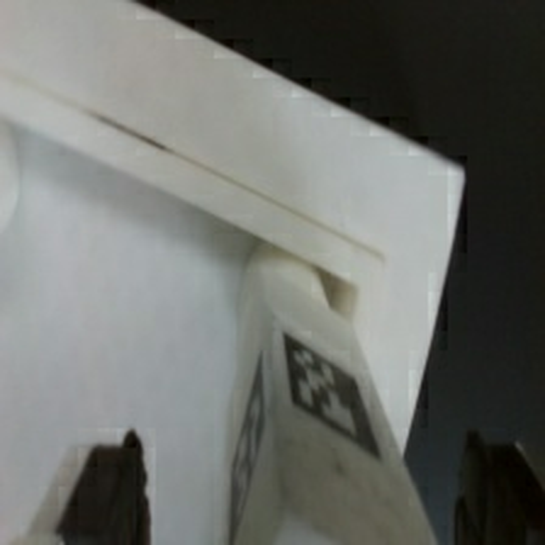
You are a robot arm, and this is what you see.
Question: Tell me how far into the scene the spot at 93,383 sits, measured from the camera. (in meters) Answer in a sentence.
Answer: Along the camera's viewing axis, the spot at 93,383 is 0.153 metres out.

Question: Checking: how far is the spot at 125,190 from my camera right now? (in meters) Answer in a sentence.
Answer: The z-distance from the camera to the spot at 125,190 is 0.142 metres.

Question: Is the spot at 35,83 located more distant from the camera compared to the spot at 69,227? Answer yes or no.
Answer: No.

Question: Work out how far the spot at 69,154 is from the camera's viewpoint. (in meters) Answer in a sentence.
Answer: From the lens, the spot at 69,154 is about 0.139 metres away.

Question: So how far away from us is the spot at 322,285 in this picture? (in meters) Answer in a sentence.
Answer: From the lens, the spot at 322,285 is about 0.130 metres away.

Question: is the spot at 341,300 closer than 0.1 metres to the camera
Answer yes or no.
Answer: No.

Question: Please compute the straight-line distance between the spot at 93,383 and the spot at 322,285. (in meters) Answer in a sentence.
Answer: The actual distance between the spot at 93,383 and the spot at 322,285 is close to 0.094 metres.

Question: Not the pixel distance, the real one: how far is the spot at 35,83 from the spot at 341,300? (in meters) Answer in a sentence.
Answer: In the real scene, the spot at 35,83 and the spot at 341,300 are separated by 0.100 metres, point to point.

